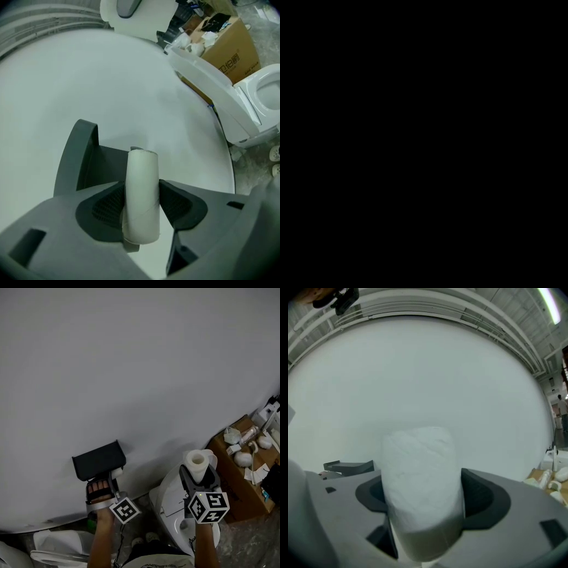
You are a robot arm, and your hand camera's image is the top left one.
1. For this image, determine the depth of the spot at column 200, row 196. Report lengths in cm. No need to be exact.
about 5 centimeters
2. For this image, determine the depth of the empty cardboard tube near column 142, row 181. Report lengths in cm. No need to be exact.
about 9 centimeters
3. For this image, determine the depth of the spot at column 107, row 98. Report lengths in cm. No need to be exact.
about 21 centimeters
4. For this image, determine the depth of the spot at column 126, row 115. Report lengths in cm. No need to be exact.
about 21 centimeters
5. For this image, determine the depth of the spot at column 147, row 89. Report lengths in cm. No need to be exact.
about 27 centimeters
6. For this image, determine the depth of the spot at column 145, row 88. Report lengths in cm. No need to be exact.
about 27 centimeters
